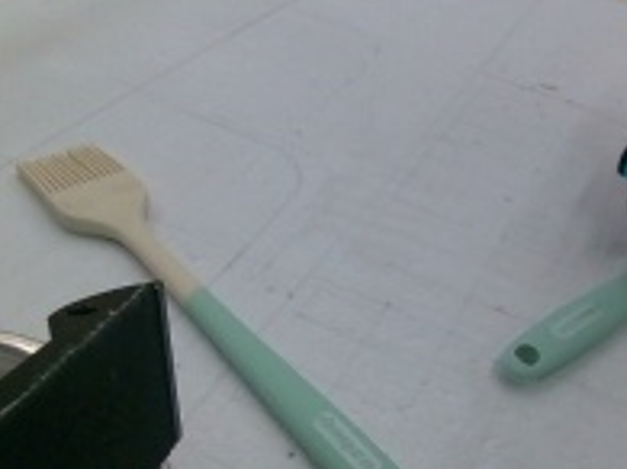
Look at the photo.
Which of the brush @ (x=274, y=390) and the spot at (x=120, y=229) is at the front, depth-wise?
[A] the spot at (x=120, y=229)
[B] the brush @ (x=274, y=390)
B

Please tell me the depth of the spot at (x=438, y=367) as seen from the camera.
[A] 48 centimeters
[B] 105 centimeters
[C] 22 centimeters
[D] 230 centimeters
C

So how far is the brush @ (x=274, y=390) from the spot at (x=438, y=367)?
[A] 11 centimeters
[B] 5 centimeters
B

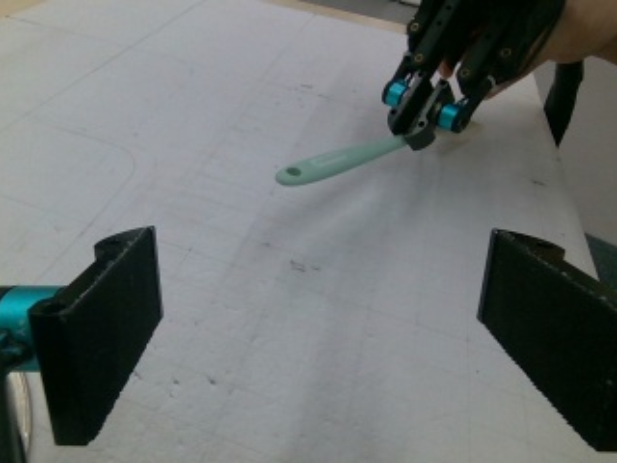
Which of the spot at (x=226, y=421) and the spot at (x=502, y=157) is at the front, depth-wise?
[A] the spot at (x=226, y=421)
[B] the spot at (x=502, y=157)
A

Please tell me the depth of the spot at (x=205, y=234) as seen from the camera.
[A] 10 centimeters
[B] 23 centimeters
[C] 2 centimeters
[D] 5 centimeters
B

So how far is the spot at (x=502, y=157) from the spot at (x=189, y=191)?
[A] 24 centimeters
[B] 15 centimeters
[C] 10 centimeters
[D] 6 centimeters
A

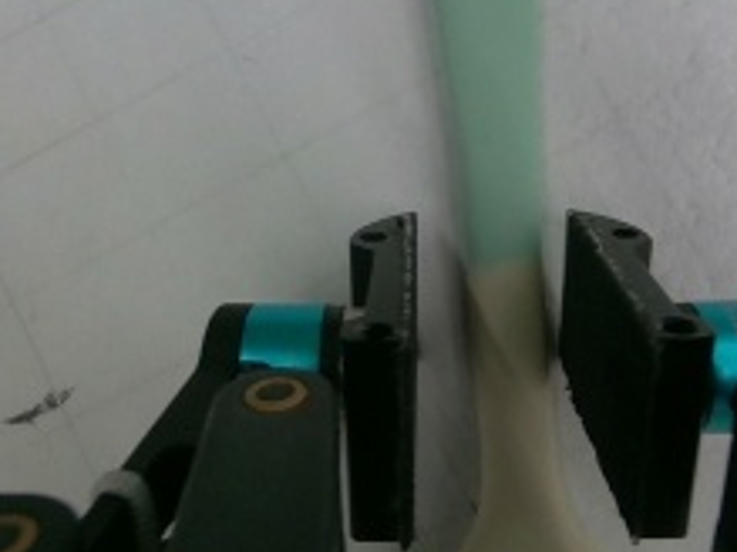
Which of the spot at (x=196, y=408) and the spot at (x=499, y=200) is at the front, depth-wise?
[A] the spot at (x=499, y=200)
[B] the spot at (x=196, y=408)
B

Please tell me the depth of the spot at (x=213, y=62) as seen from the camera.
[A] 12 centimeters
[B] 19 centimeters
A

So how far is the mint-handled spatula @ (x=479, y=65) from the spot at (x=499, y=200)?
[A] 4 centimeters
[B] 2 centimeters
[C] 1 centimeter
B

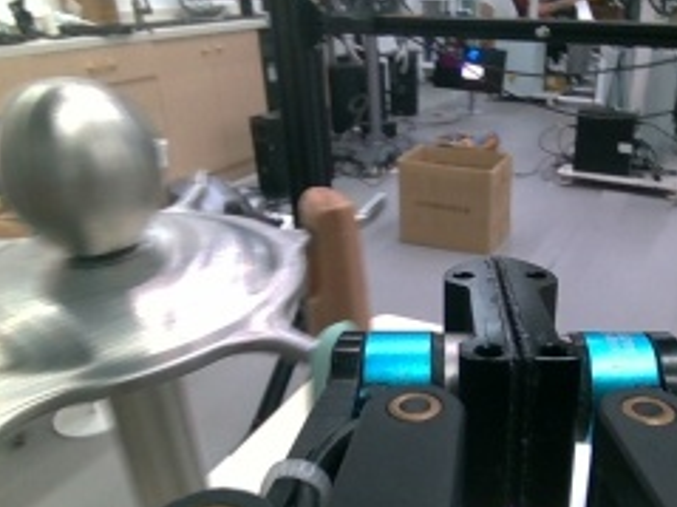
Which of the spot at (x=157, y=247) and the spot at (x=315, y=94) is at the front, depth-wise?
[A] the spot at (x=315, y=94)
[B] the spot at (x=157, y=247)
B

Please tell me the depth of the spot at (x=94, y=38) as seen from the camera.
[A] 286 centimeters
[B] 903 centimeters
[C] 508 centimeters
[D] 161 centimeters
A

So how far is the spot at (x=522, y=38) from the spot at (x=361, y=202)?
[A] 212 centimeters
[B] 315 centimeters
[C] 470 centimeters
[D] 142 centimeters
A

